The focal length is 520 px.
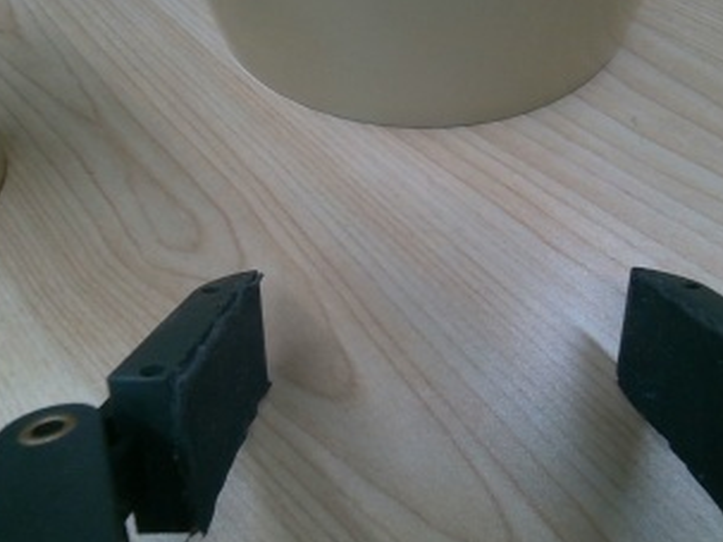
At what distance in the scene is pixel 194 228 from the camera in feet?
0.410

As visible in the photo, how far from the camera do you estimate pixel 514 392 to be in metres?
0.101

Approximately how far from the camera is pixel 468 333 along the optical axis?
4.23 inches

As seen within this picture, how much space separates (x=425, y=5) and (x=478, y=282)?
6.0 cm

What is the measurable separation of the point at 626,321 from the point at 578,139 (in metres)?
0.064

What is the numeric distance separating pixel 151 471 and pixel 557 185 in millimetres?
106

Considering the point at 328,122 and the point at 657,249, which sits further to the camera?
the point at 328,122

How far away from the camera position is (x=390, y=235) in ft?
0.395

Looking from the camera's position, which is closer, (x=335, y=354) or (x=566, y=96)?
(x=335, y=354)

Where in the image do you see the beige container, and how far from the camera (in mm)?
(418, 37), 113 mm

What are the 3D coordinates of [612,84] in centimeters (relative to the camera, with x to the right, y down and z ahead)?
(7.1, -5.2, 14.0)

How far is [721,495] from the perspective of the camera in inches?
2.51

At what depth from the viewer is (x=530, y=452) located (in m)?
0.095

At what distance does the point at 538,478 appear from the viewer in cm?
9.3

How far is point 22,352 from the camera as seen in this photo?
4.42 inches

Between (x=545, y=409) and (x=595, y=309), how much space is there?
25 mm

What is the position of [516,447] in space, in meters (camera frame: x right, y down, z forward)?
(0.029, 0.033, 0.095)

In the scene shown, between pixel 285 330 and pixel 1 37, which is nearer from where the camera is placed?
pixel 285 330
